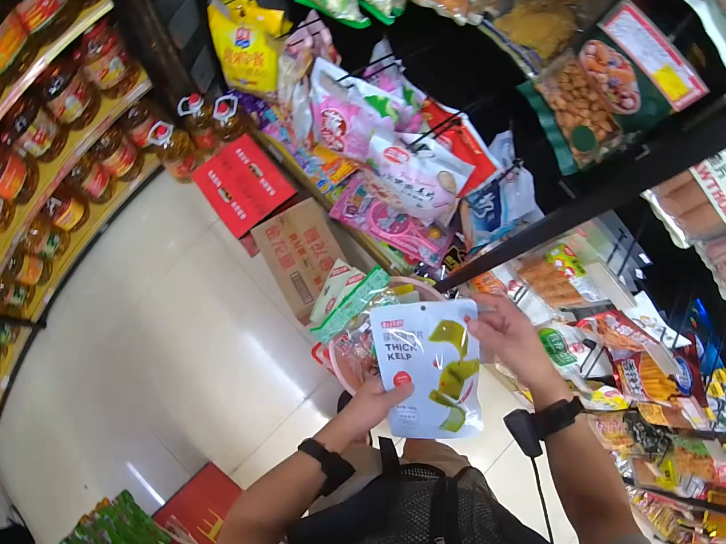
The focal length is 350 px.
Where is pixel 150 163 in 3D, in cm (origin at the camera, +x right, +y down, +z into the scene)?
(-96.1, -48.9, 130.9)

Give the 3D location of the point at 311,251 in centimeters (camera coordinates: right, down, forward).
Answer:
(-17.0, -6.6, 114.7)

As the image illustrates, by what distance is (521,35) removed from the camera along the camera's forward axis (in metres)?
0.43

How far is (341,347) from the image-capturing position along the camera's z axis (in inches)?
29.34

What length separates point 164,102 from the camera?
133.0 centimetres

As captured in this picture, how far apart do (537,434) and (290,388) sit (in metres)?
1.08

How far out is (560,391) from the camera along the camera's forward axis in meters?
0.38

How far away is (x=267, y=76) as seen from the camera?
93.1cm

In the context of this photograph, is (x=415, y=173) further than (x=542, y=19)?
Yes

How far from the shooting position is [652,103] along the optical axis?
0.906ft

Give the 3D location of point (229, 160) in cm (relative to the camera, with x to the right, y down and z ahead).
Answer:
(-52.1, -42.8, 124.2)

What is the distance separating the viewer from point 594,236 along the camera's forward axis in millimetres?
554

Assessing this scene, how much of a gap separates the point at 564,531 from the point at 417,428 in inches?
11.39

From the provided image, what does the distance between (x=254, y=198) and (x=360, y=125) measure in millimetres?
604

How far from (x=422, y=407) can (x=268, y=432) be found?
3.269 feet

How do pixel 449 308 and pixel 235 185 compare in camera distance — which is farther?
pixel 235 185

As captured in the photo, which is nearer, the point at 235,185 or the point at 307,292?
the point at 307,292

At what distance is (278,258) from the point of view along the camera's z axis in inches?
44.31

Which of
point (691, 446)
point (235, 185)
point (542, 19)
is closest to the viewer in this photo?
point (542, 19)

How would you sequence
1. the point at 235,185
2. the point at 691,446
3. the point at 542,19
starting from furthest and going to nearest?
the point at 235,185
the point at 691,446
the point at 542,19

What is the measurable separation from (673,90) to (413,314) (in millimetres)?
433

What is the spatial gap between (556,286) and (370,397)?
41.6cm

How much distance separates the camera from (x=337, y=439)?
468 millimetres
